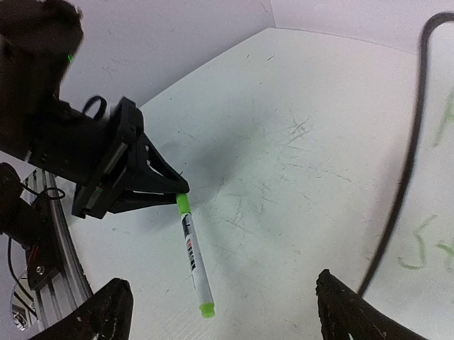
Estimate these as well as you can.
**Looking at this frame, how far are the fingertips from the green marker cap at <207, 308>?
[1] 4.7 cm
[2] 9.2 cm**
[2] 9.2 cm

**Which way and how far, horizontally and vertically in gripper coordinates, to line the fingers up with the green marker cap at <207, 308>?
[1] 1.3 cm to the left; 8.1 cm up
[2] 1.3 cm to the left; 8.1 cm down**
[2] 1.3 cm to the left; 8.1 cm down

